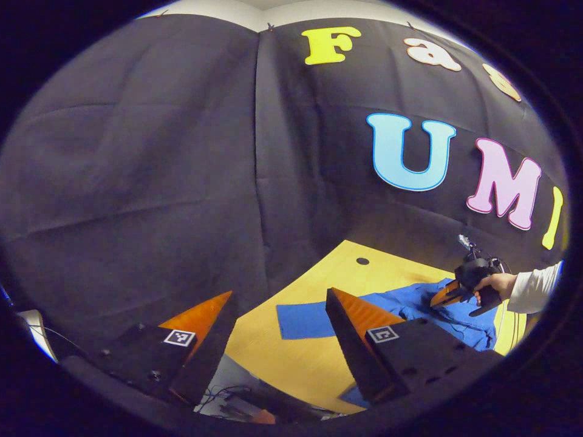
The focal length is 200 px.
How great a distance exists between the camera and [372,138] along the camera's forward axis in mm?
618

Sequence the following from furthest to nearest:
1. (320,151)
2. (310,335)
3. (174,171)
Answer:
(320,151) > (174,171) > (310,335)

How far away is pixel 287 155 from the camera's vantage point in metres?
0.80

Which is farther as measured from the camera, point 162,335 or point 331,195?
point 331,195

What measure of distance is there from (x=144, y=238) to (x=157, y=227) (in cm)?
6.3

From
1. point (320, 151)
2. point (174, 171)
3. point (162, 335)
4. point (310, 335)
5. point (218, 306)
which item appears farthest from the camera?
point (320, 151)

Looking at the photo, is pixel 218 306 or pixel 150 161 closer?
pixel 218 306

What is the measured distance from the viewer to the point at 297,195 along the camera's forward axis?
868mm

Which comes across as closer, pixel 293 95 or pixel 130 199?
pixel 130 199

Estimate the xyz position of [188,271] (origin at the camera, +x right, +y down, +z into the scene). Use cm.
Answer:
(-37.3, 22.0, 61.3)

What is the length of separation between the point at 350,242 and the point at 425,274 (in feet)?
1.23

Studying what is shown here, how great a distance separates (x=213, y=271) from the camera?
689 mm

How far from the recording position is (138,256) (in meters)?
0.48

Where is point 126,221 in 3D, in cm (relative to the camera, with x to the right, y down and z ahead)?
(-50.9, 0.6, 44.0)

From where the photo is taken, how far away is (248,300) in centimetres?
83.5

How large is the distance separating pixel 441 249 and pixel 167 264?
40.95 inches

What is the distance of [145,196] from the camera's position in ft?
1.56

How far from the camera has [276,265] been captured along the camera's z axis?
3.036ft

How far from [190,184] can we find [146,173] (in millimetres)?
162

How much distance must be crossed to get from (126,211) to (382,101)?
3.161ft

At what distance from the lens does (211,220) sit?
654 mm

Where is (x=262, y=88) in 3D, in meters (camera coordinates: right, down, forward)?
(-0.112, -0.643, 0.662)

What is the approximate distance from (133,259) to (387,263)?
3.037 ft
